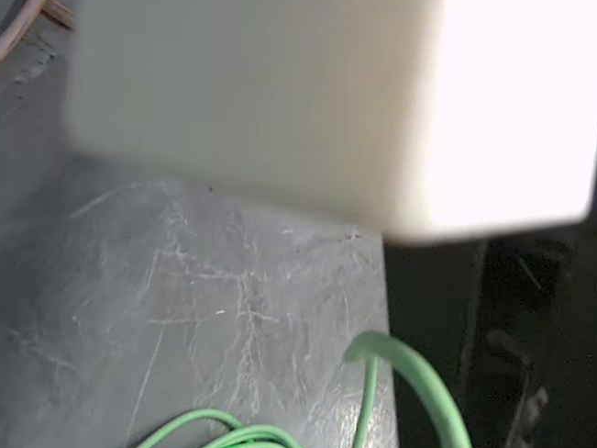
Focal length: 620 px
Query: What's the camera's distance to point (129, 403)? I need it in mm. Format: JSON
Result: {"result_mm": 301}
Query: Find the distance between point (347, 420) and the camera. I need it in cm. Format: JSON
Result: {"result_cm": 32.5}
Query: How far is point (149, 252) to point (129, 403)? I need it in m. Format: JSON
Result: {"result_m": 0.066}
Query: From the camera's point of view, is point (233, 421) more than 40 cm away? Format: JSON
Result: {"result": false}
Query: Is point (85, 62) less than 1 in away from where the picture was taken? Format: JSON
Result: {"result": false}
